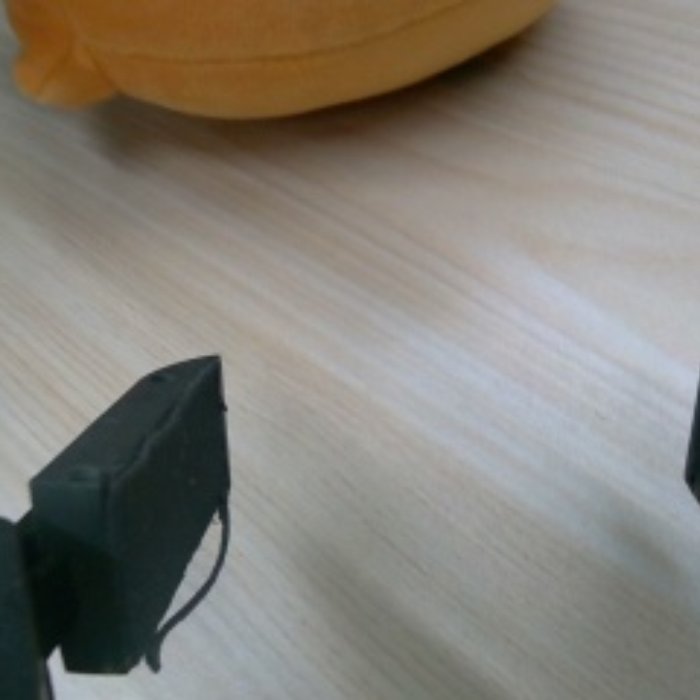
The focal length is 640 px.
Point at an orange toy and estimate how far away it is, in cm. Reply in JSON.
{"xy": [231, 59], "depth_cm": 13.8}
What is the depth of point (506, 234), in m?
0.152
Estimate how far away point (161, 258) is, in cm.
16.1
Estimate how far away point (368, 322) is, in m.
0.143
